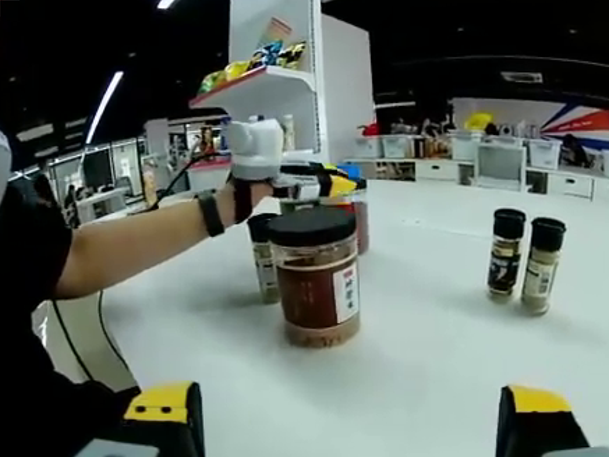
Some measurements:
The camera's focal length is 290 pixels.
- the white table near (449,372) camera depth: 8.2 inches
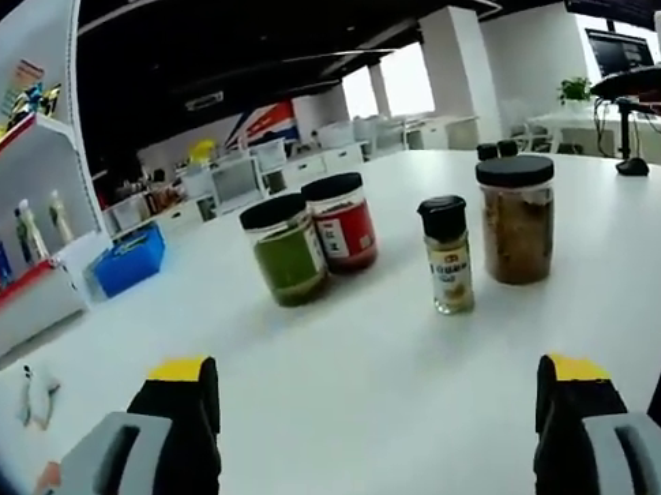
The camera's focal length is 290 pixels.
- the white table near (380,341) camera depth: 10.2 inches
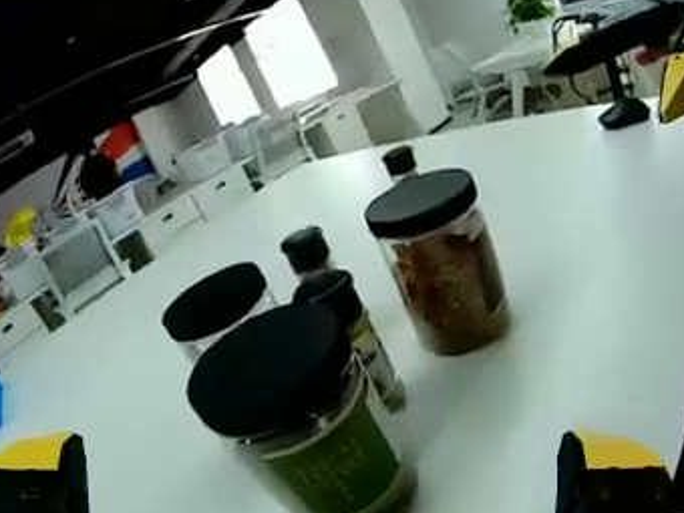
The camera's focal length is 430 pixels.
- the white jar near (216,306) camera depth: 11.3 inches
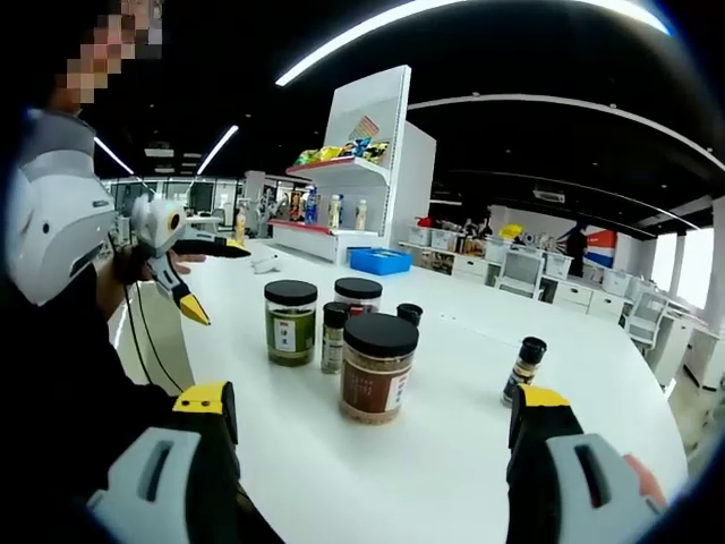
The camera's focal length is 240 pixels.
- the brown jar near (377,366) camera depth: 9.1 inches
